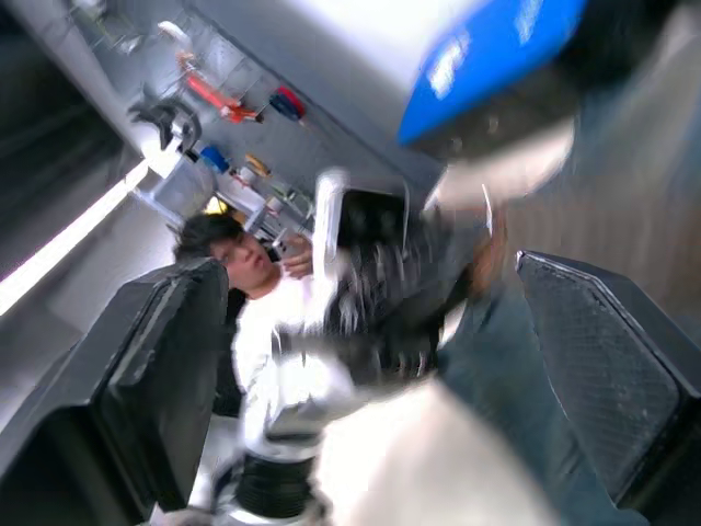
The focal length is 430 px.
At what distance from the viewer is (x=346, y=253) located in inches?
8.46

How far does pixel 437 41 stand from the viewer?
2.318 ft

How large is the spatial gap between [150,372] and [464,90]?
0.556m

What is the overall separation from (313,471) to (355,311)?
0.149 meters

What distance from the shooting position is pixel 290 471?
0.271 meters

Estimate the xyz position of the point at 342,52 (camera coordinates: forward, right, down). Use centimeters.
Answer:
(87.2, -1.3, -42.4)

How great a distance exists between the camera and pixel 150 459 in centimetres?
6.3

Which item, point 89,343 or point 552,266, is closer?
point 89,343

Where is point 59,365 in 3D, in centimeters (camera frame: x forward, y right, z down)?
(6.0, -4.1, 1.5)

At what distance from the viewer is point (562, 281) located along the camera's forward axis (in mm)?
84

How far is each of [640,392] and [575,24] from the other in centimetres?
42.4

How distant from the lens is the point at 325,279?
0.698 ft

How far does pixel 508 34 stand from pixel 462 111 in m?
0.096

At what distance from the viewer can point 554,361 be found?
0.294 ft

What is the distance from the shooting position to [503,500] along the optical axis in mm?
272

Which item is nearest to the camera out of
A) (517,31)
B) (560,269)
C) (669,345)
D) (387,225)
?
(669,345)

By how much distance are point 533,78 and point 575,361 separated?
1.389 feet

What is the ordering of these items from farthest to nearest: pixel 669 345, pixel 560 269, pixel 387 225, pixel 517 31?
pixel 517 31 → pixel 387 225 → pixel 560 269 → pixel 669 345

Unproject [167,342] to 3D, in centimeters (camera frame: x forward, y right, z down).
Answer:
(6.6, -2.8, 1.3)

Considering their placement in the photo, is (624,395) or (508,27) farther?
(508,27)

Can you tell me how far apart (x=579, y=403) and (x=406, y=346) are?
4.54 inches

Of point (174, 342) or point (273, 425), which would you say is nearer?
point (174, 342)

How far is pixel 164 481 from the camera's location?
2.62 inches
